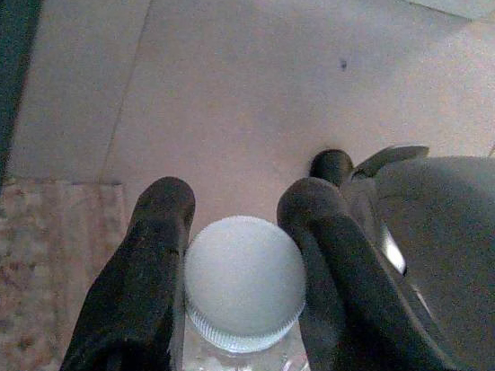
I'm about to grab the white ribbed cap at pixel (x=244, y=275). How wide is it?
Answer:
2.4 centimeters.
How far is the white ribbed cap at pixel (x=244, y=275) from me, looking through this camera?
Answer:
7.9 centimeters.
